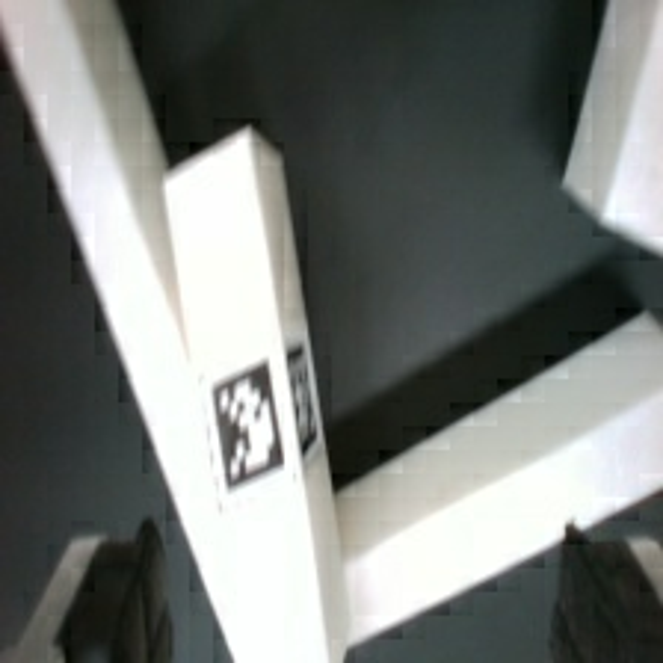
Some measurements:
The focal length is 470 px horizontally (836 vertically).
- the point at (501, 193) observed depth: 6.6 inches
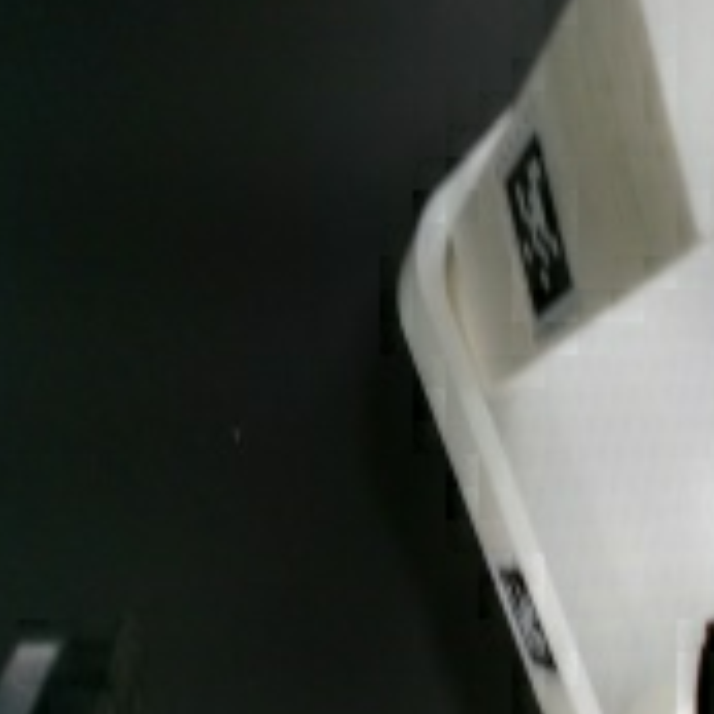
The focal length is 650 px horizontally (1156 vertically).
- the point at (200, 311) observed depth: 8.5 inches
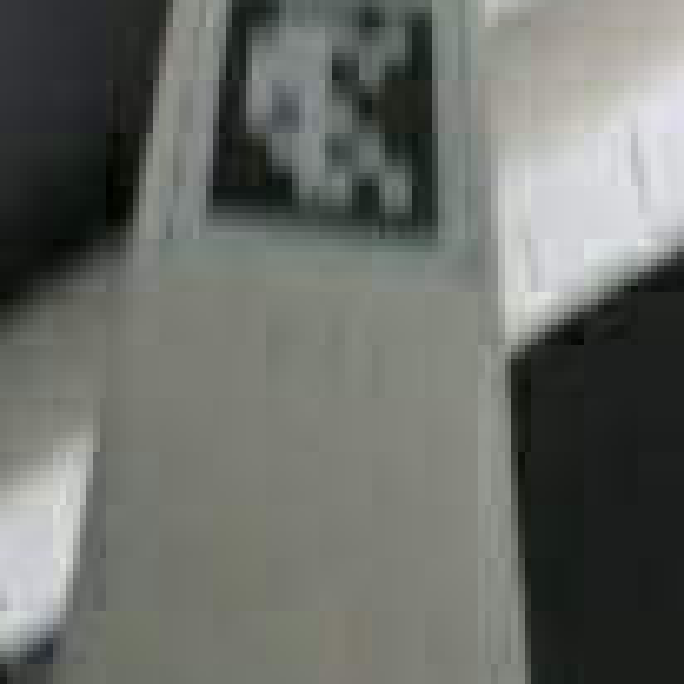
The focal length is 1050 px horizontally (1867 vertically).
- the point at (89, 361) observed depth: 8.0 inches
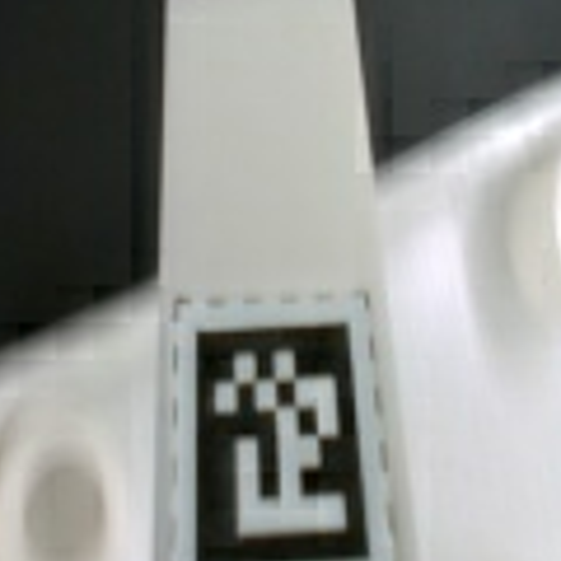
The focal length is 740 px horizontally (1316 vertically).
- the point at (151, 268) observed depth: 8.6 inches
